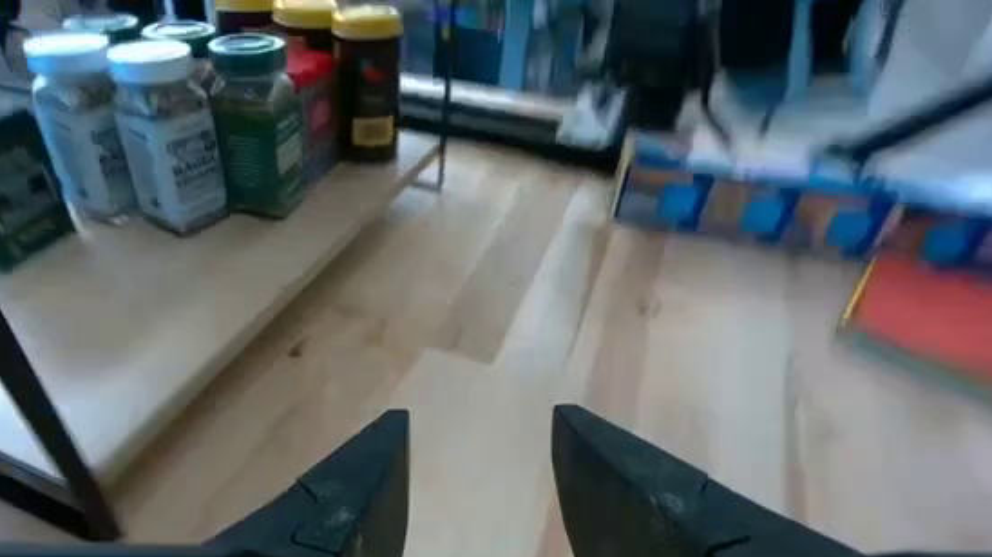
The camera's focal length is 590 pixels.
* **the jar at (162, 102) real width:** 53 mm.
* **depth at the jar at (162, 102):** 332 mm.
* **the jar at (162, 102) actual length:** 112 mm.
